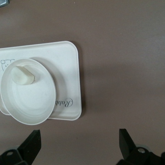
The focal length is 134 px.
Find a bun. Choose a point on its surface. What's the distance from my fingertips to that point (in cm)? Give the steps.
Where the fingertips would meet: pixel (80, 131), depth ≈ 16.4 cm
Bun: pixel (22, 75), depth ≈ 36.7 cm
Ahead = object depth − fingertip depth = 36.7 − 16.4 = 20.3 cm
Right of the fingertips ≈ -17.2 cm
Down from the fingertips ≈ -8.0 cm
Straight-line distance = √(ahead² + right² + down²) = √(20.3² + (-17.2)² + (-8.0)²) = 27.8 cm
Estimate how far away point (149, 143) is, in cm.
34.0
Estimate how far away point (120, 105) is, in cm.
34.6
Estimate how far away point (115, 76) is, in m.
0.337
